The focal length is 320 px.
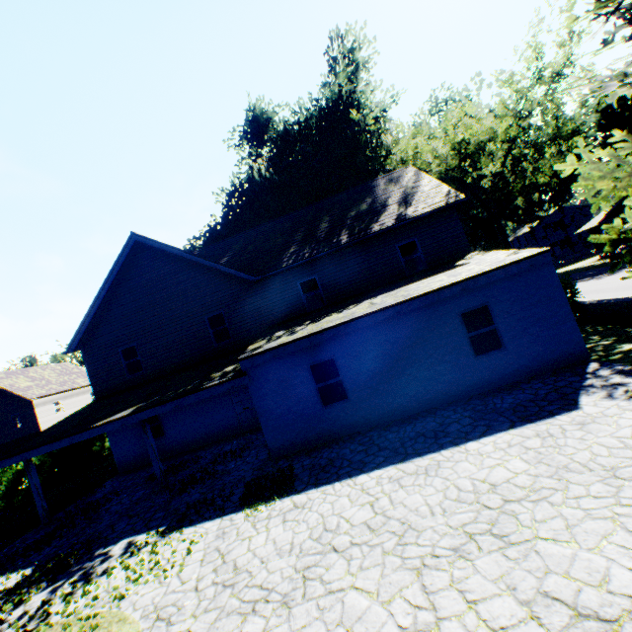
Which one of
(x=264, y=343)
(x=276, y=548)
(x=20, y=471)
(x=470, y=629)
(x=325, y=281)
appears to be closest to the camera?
(x=470, y=629)

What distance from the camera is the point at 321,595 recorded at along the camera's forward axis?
14.2 ft

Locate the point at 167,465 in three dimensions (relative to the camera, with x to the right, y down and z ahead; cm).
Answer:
(-678, 682, 1441)

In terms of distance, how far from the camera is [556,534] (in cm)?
399

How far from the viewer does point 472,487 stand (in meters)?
5.45

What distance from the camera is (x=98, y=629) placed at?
524cm

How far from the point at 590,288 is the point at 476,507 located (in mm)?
23664

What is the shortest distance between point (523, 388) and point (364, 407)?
4522mm

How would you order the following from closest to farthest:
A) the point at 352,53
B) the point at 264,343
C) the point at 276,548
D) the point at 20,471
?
1. the point at 276,548
2. the point at 264,343
3. the point at 20,471
4. the point at 352,53

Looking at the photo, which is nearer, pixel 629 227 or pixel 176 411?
pixel 629 227

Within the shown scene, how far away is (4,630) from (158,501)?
4.20 meters

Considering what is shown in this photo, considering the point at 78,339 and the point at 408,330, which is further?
the point at 78,339

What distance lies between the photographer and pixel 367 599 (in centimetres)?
402

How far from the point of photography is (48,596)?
267 inches

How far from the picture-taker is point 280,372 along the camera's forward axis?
10.4 m

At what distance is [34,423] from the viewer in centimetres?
3372

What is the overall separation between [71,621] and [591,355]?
14.0 metres

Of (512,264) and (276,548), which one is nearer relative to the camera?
(276,548)

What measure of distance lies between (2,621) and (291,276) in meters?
13.3

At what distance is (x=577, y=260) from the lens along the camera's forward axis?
176 feet

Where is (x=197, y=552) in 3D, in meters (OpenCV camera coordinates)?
(-2.44, 4.85, 6.48)

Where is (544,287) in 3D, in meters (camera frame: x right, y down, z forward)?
(6.88, -0.85, 9.51)

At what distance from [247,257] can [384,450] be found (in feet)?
42.6
